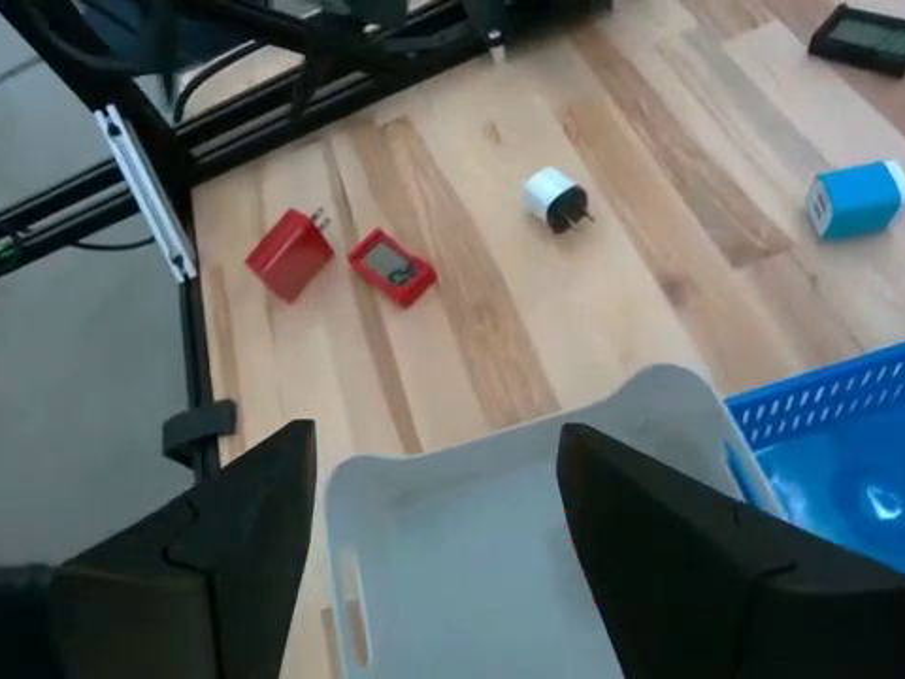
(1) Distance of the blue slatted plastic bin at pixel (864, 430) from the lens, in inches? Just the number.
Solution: 12.5
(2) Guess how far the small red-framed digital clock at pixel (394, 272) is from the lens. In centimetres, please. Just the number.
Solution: 44.9
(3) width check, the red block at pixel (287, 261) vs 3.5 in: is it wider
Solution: Nope
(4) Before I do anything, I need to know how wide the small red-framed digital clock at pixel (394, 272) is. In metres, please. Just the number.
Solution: 0.034
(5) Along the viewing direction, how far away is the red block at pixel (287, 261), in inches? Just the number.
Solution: 18.1
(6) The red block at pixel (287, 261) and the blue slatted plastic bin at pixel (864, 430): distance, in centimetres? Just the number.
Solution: 37.1
